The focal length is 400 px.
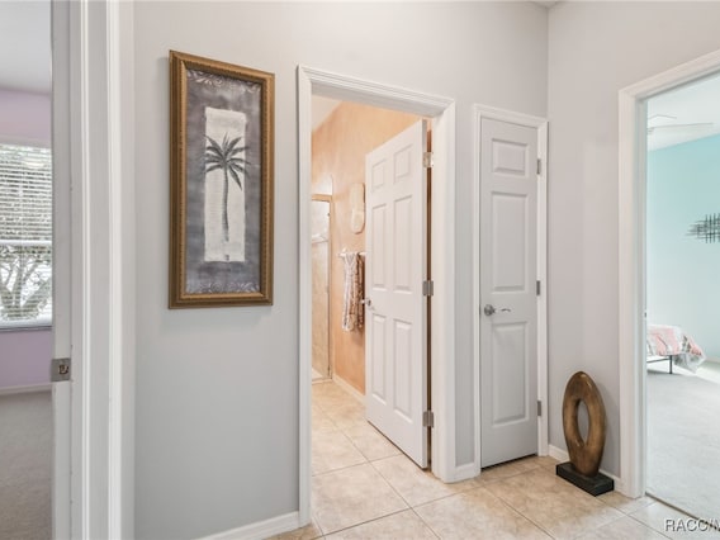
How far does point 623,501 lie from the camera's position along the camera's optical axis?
2019 millimetres

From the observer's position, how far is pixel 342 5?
1.90 metres

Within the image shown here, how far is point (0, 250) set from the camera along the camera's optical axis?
11.9 ft

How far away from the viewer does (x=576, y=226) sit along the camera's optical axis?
2.33 m

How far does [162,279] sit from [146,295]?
0.28 ft

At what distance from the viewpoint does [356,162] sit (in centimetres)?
358

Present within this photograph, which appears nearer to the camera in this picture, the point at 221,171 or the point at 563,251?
the point at 221,171

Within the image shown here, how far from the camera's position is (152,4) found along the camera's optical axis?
5.03 feet

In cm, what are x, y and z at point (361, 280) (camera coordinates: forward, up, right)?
(347, -9, 1)

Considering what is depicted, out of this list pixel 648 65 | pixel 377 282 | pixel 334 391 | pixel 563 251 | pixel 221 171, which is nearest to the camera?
pixel 221 171

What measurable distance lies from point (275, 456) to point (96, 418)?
0.94 m

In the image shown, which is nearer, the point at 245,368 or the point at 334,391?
the point at 245,368

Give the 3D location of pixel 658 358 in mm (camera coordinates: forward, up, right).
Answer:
(4870, -1062, 3595)

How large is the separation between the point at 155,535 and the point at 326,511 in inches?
29.6

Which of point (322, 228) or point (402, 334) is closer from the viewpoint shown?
point (402, 334)

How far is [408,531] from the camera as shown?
69.9 inches

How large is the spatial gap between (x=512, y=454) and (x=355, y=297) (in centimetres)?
167

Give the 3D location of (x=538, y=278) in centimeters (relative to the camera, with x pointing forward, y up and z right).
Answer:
(248, -5, 110)

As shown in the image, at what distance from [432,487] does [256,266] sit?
1.51 metres

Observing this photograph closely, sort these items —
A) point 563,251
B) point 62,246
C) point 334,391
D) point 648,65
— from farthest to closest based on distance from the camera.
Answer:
point 334,391 → point 563,251 → point 648,65 → point 62,246

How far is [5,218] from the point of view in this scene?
368 centimetres

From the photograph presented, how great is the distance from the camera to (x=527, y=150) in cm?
243

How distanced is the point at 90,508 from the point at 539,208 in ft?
8.24
